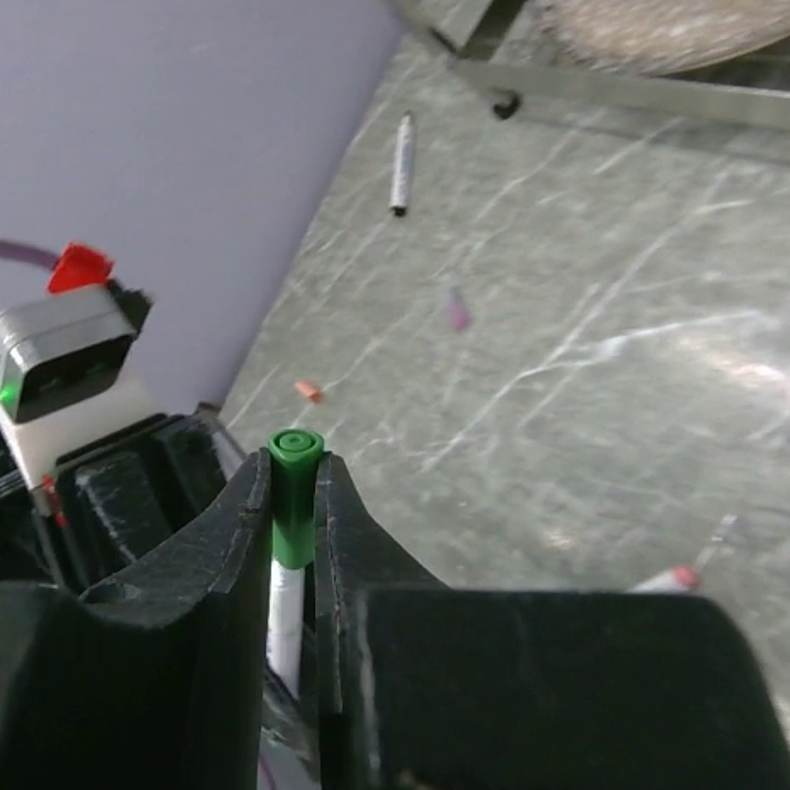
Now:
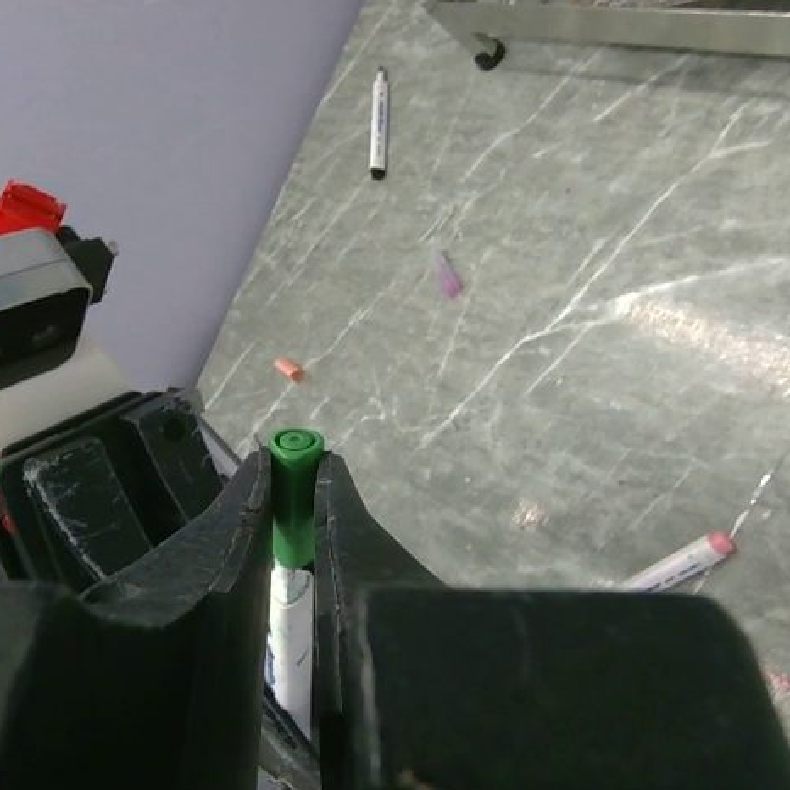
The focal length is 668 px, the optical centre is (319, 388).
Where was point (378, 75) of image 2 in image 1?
[405, 119]
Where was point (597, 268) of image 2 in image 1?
[590, 311]
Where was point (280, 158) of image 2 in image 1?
[313, 192]
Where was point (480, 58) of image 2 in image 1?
[497, 108]
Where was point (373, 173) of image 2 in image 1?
[395, 211]
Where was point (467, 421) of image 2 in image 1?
[465, 448]
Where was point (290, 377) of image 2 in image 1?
[309, 398]
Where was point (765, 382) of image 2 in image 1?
[734, 427]
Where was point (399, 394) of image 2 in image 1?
[406, 420]
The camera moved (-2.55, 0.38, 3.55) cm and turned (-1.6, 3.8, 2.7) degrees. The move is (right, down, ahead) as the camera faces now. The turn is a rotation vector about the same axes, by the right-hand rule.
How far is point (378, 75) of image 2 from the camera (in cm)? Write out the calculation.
Same point in image 1: (405, 119)
Lens distortion: small
Without the rotation = (405, 119) rotated by (1.6, -3.8, -2.7) degrees = (348, 96)
Shift in x = 348 − 378 = -30 px
Pixels from centre = 348 − 319 = 29 px
Depth = (focal length × move right − pixels from centre × move ahead) ÷ shift = (668 × (-2.55) − 29 × 3.55) ÷ (-30) = (-1703.4 − 102.95) ÷ (-30) = -1806.35 ÷ (-30) = 60.2 cm
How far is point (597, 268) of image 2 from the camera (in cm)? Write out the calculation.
Same point in image 1: (590, 311)
Lens distortion: small
Without the rotation = (590, 311) rotated by (1.6, -3.8, -2.7) degrees = (536, 283)
Shift in x = 536 − 597 = -61 px
Pixels from centre = 536 − 319 = 217 px
Depth = (focal length × move right − pixels from centre × move ahead) ÷ shift = (668 × (-2.55) − 217 × 3.55) ÷ (-61) = (-1703.4 − 770.35) ÷ (-61) = -2473.75 ÷ (-61) = 40.6 cm
